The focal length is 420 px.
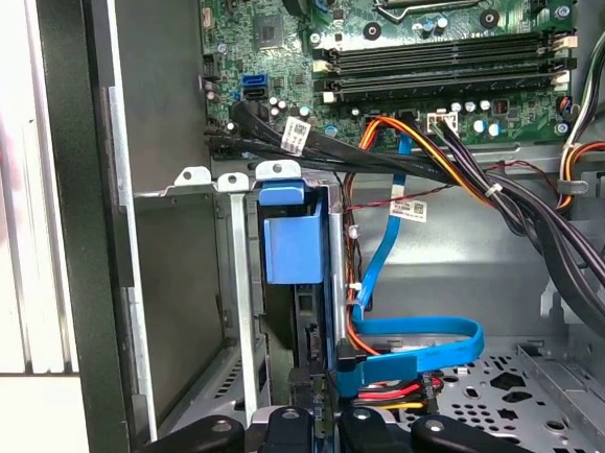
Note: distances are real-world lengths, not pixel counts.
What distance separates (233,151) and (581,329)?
26.3cm

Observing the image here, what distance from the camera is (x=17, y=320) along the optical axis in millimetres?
367

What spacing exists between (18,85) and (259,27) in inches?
8.57

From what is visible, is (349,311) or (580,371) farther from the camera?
(580,371)

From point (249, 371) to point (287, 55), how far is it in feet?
0.709

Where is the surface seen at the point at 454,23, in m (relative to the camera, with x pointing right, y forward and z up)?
(0.100, 0.274, 0.134)

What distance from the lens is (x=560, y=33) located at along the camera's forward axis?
0.256 metres

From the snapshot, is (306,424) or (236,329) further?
(236,329)

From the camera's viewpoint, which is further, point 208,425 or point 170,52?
point 170,52

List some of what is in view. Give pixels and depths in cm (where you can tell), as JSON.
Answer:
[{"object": "drive cage", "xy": [235, 285]}, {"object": "blue SATA cable", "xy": [443, 356]}, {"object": "disk", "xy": [307, 331], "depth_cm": 17.1}]

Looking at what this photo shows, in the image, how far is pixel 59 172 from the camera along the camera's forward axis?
15.2cm

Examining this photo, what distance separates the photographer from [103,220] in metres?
0.152

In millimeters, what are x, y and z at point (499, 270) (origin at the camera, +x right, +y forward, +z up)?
(145, 306, -33)

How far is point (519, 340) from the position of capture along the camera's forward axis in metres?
0.308

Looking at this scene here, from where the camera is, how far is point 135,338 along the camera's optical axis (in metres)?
0.163

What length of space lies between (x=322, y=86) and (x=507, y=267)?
0.187 m

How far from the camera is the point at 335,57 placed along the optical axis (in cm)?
27.7

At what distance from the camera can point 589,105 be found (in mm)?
264
